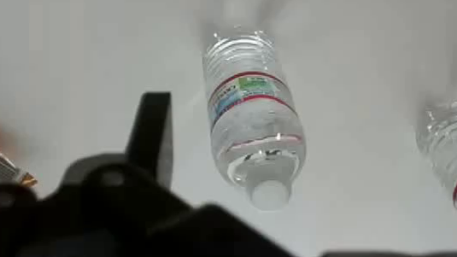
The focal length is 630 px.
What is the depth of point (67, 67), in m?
0.546
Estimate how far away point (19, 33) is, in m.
0.530
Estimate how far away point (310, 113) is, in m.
0.580
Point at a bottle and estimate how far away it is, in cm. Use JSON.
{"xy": [256, 131], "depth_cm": 40.4}
